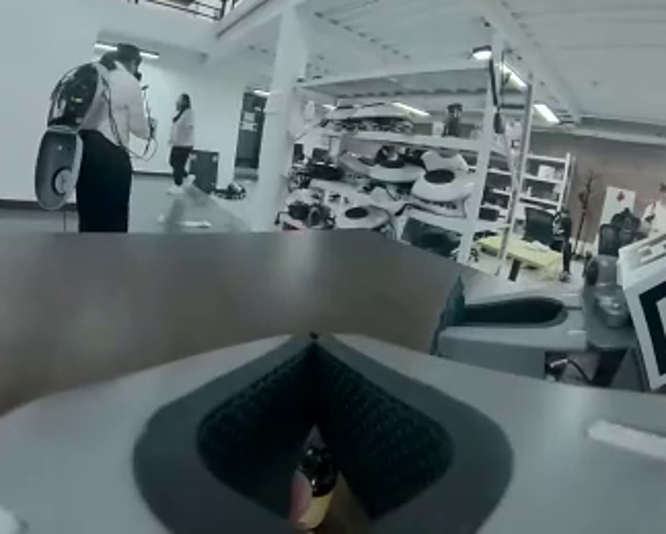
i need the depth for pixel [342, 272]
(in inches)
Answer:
24.7 inches
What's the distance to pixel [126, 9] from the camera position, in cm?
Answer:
277.2 centimetres
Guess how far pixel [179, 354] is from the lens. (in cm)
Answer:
31.4 centimetres
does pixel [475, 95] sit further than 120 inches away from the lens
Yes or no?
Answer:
no
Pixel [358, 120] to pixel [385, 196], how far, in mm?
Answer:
635 millimetres
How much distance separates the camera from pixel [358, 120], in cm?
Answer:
200.5 centimetres
